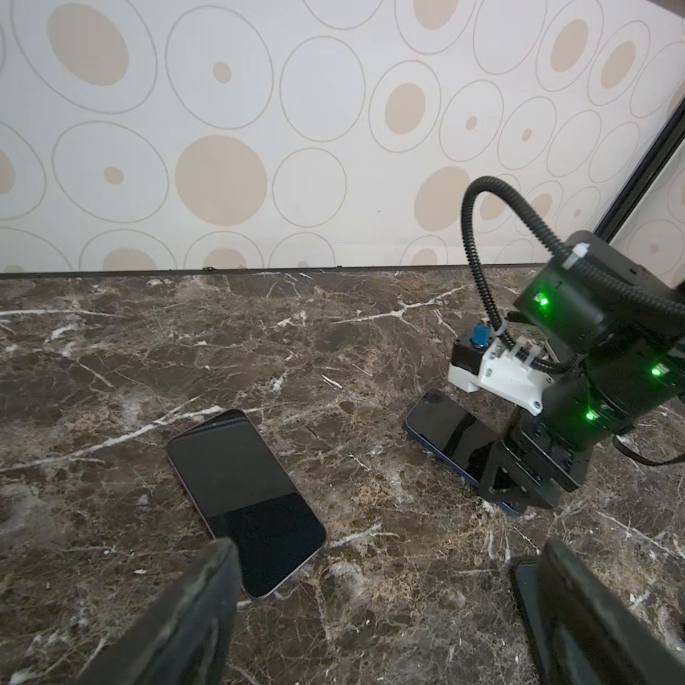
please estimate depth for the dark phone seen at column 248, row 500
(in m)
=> about 0.313 m
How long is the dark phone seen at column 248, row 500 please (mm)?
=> about 143 mm
